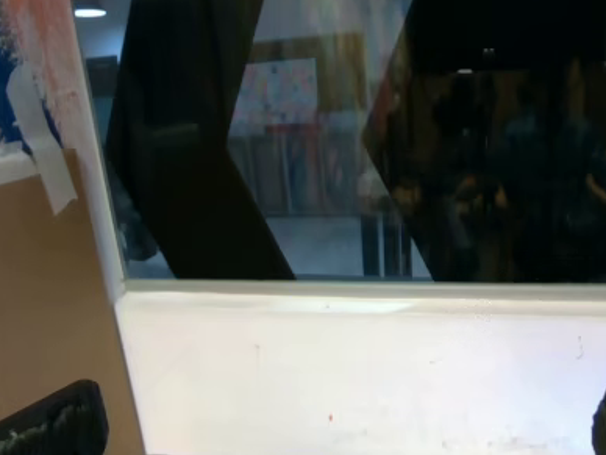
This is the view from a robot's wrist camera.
Operator: If you measured from the camera, would the surface at (281, 388) or the surface at (21, 91) be closer?
Robot: surface at (21, 91)
Operator: Is the gap between the camera and the surface at (125, 55) smaller than 32 cm?
Robot: No
Operator: Give me the range from the camera to the surface at (286, 161). Give it in centimetres.
Robot: 74.0
Operator: What's the depth of the surface at (52, 186) in this frame in centimetres?
Robot: 72.7
